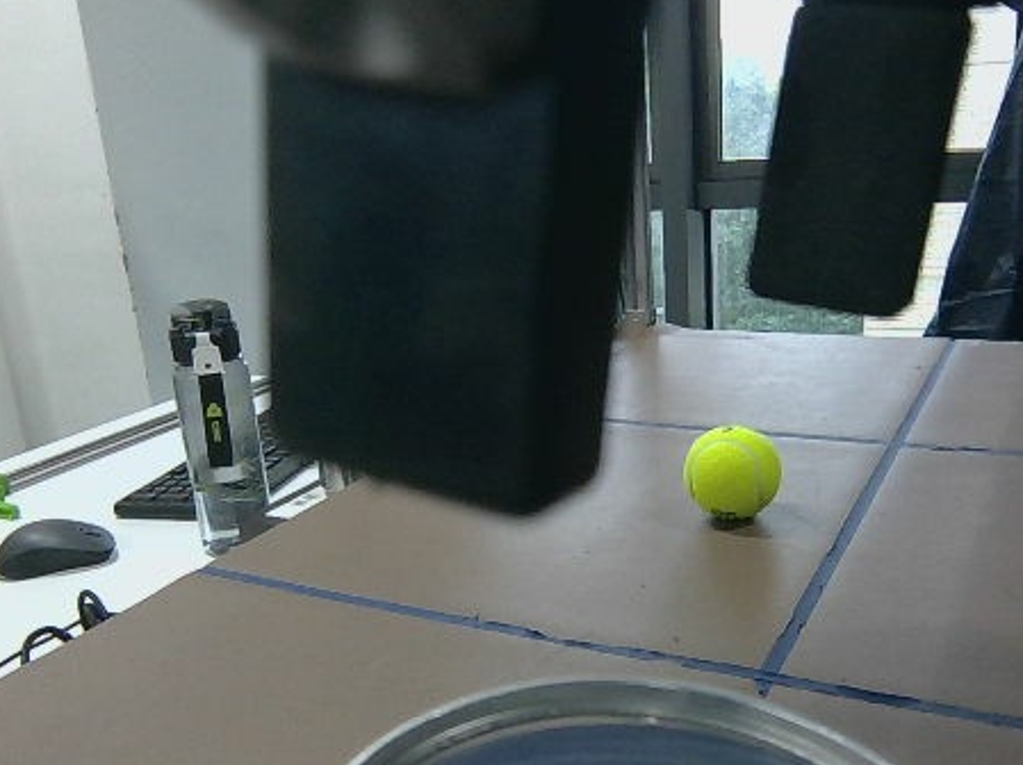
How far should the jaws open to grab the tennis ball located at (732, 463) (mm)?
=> 66
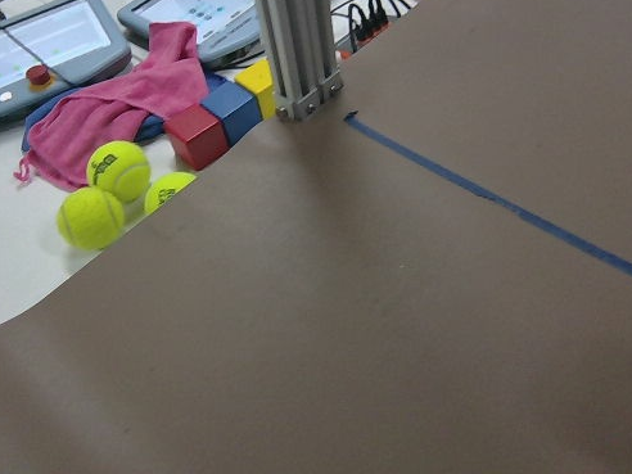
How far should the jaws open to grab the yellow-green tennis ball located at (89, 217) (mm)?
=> 64
